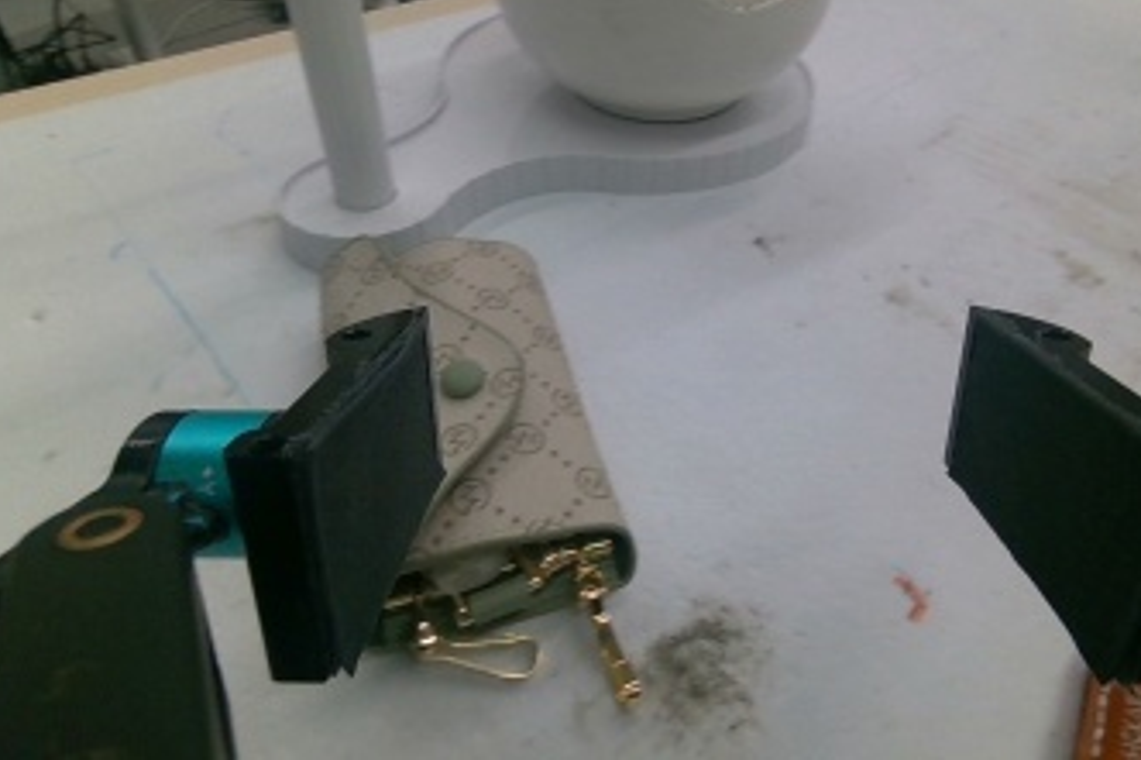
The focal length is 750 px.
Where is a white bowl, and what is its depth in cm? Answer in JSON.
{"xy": [661, 18], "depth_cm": 24.8}
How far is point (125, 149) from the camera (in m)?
0.288
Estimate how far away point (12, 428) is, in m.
0.190
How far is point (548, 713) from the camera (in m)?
0.149
